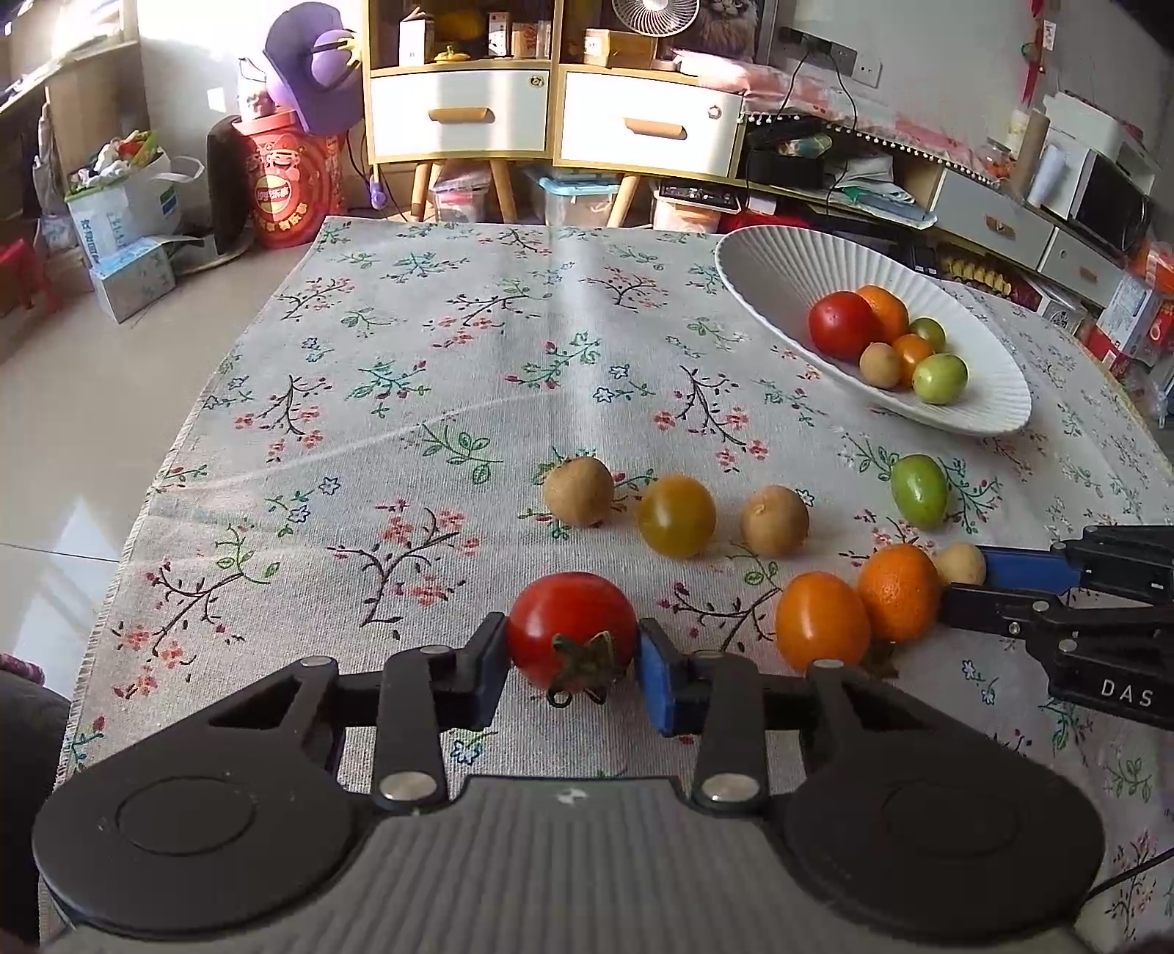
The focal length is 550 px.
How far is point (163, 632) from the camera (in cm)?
15.4
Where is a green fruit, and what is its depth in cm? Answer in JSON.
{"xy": [919, 485], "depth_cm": 20.3}
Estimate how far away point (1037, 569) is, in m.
0.16
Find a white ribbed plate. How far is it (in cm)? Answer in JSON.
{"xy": [776, 269], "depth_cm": 30.1}
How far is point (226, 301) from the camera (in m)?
0.90
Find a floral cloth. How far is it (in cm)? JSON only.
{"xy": [344, 498], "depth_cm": 19.9}
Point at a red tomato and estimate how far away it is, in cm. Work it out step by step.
Pixel: (572, 624)
Opposite edges: (516, 599), (623, 671)
Size in pixels = √((623 - 516)² + (671 - 599)²) = 129 px
Actual size ≈ 3.4 cm
Depth = focal length · actual size / size in pixels = 550 · 3.4 / 129 = 14.5 cm
